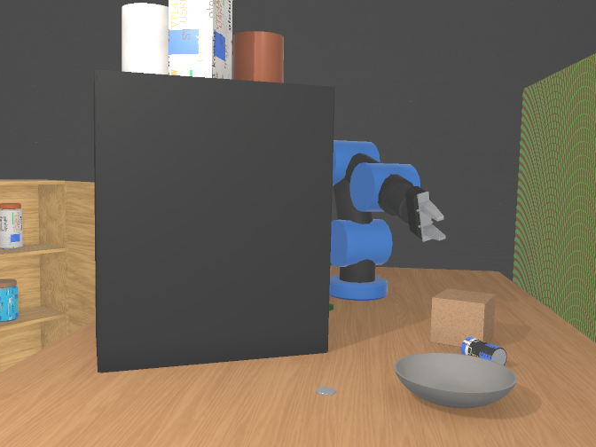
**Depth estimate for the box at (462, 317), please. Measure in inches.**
Around 38.3 in.

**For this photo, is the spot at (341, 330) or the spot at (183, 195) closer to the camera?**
The spot at (183, 195).

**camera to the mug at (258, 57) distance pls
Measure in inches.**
Around 37.7 in.

